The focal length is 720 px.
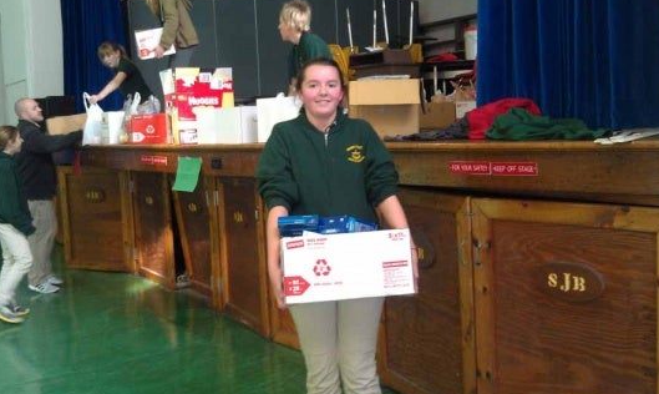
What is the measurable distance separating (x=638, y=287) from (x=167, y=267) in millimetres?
3456

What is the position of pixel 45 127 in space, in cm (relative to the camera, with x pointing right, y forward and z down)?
(-232, 590, -57)

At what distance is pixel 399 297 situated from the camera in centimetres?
268

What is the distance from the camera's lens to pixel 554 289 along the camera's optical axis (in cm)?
203

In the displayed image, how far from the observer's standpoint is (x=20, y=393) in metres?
3.01

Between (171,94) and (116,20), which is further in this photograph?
(116,20)

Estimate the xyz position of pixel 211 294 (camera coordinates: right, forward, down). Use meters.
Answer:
(-0.70, 4.27, 0.58)

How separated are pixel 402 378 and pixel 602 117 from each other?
120cm

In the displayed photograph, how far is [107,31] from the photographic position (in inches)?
292

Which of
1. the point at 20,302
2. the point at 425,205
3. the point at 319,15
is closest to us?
the point at 425,205

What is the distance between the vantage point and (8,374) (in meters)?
3.24

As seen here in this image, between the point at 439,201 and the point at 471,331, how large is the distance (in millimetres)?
430

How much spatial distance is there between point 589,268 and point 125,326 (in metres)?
2.75

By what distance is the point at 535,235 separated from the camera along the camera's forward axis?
2071mm

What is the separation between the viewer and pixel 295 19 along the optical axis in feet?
11.9

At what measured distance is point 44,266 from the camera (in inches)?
190

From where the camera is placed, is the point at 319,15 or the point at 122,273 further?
the point at 319,15

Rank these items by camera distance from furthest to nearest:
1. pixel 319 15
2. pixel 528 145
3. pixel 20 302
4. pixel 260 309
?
pixel 319 15 > pixel 20 302 > pixel 260 309 > pixel 528 145

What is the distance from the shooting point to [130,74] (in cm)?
523

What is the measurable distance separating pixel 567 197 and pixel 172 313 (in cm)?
272

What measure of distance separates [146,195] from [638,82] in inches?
131

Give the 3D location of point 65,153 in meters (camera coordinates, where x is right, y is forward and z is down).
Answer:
(-1.91, 5.21, -0.31)
